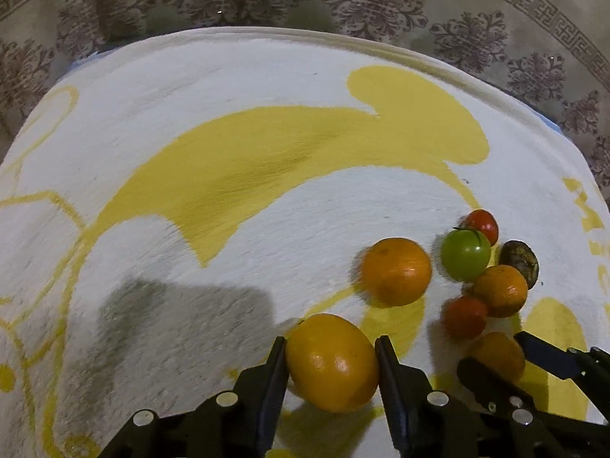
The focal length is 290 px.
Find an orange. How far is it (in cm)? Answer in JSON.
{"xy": [331, 359], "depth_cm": 10.0}
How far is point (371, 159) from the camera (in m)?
0.194
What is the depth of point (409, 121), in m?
0.222
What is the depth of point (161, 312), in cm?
12.9
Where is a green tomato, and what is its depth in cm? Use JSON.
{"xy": [466, 250], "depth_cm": 16.4}
